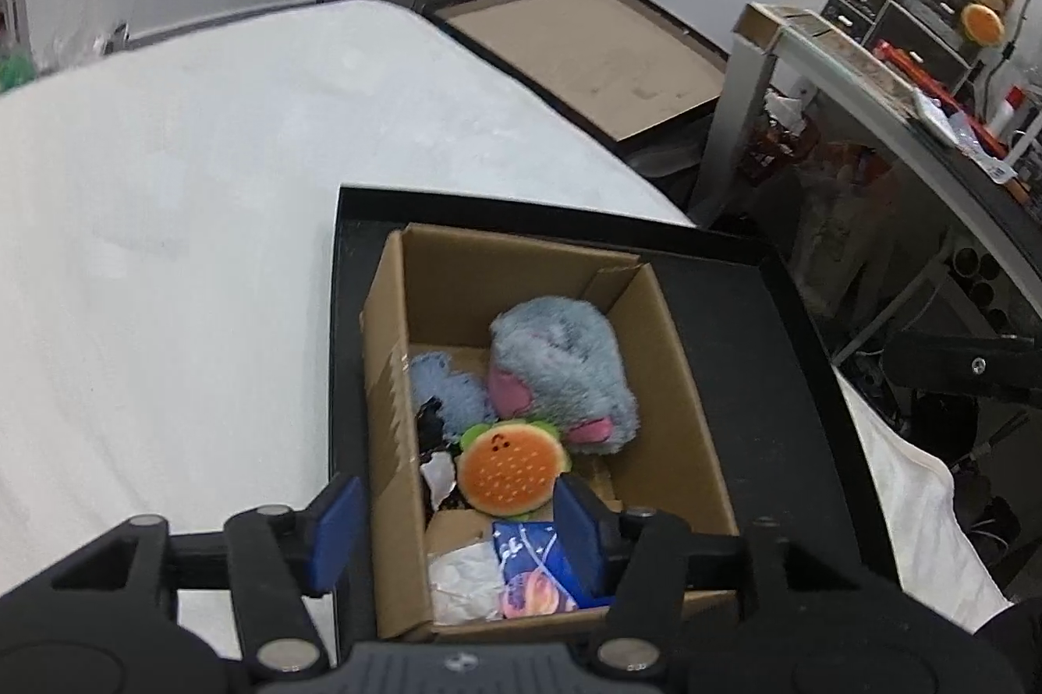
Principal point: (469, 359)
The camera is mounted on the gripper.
Query: Estimate the offset from the camera to the blue packet in mm, expressed along x right, y down, z forward.
Result: (41, 112, 279)
Query: Give me the signed offset of the white wad from the camera along each of the axes x right, y down, z forward, in mm.
Result: (5, 109, 259)
